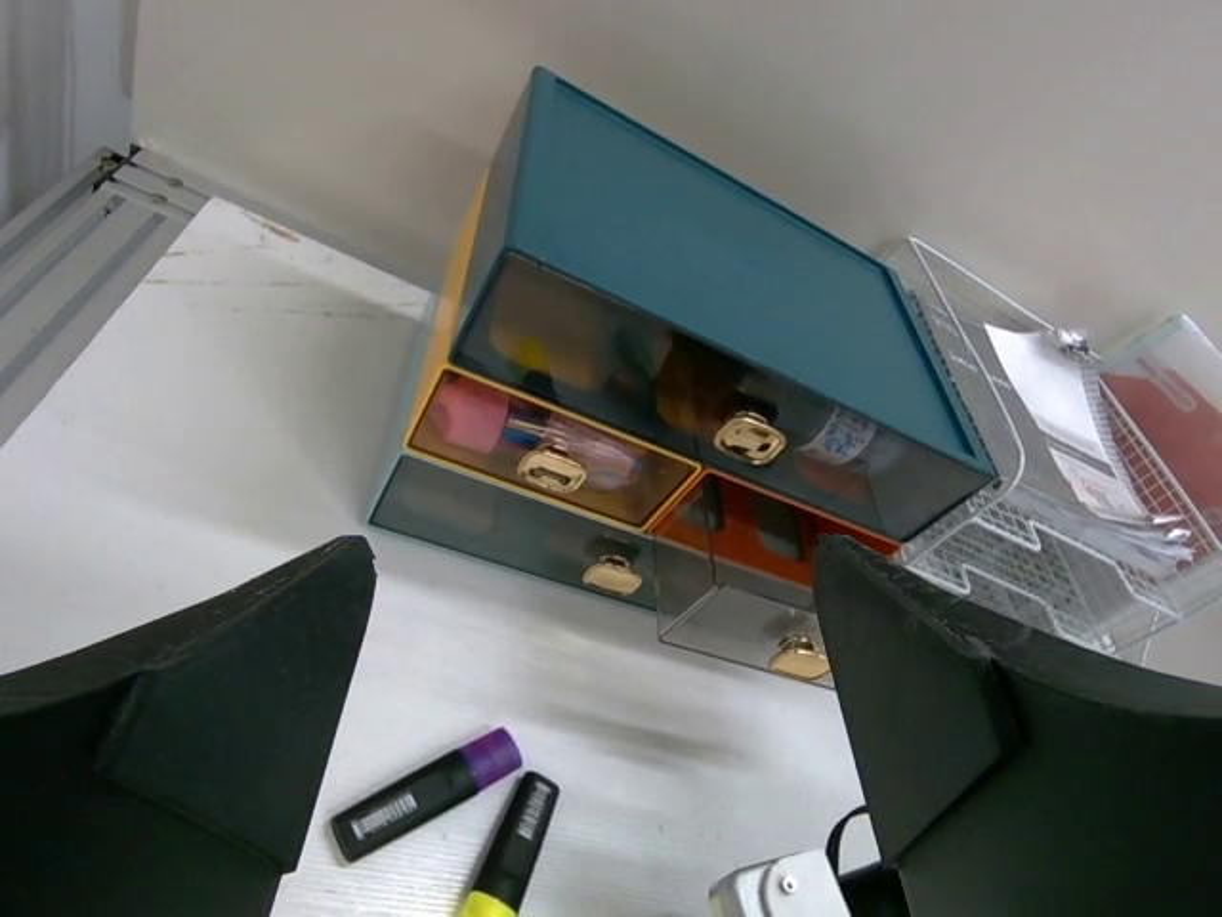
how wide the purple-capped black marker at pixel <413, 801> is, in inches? 1.0 inches
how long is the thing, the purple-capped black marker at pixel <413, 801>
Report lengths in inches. 4.1 inches
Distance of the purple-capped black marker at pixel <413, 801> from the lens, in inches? 15.0 inches
